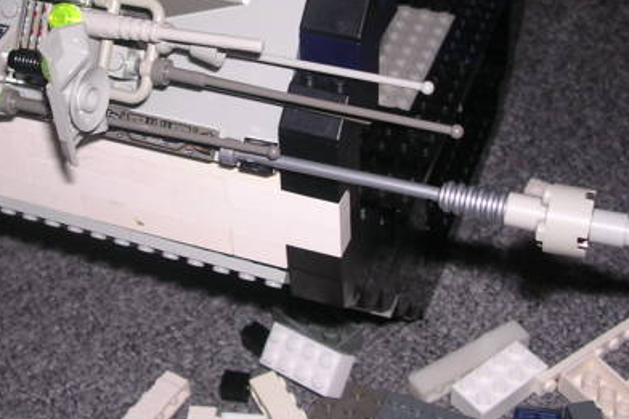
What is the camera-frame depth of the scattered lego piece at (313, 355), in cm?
42.2
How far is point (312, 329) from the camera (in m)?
0.439
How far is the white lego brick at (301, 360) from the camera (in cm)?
42.2
